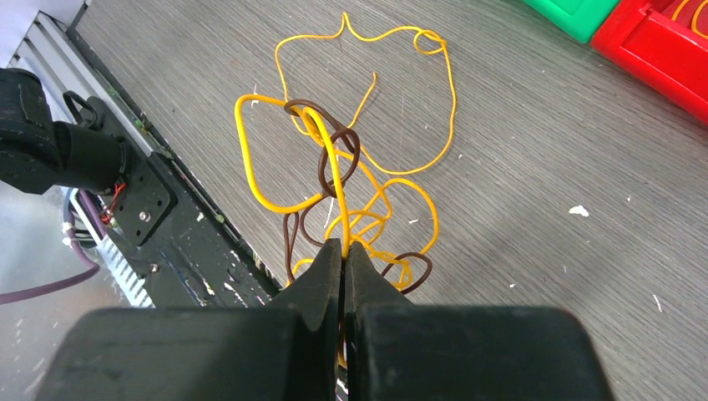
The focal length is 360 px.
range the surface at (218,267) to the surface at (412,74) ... 23.9 cm
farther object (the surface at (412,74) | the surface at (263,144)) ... The surface at (263,144)
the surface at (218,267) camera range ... 33.2 cm
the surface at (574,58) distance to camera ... 23.8 cm
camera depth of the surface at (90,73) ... 44.9 cm
